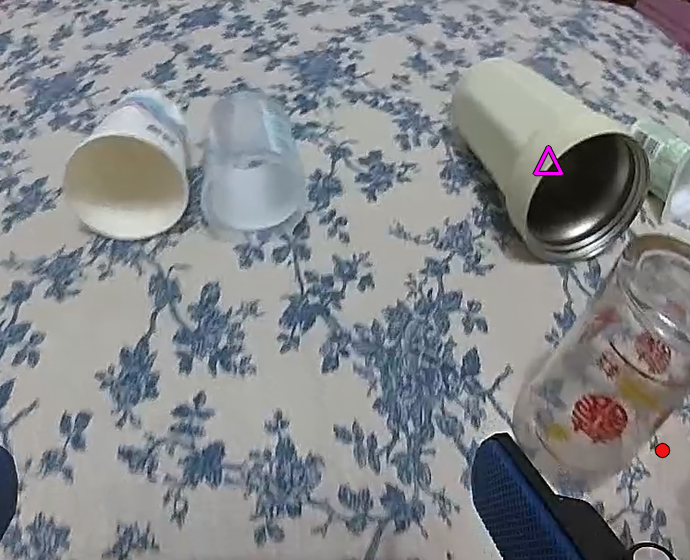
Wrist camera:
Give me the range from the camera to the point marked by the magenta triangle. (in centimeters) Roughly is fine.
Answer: Approx. 28 cm.
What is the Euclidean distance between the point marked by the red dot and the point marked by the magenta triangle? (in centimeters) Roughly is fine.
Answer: Approx. 16 cm.
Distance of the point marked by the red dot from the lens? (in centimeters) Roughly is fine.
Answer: Approx. 25 cm.
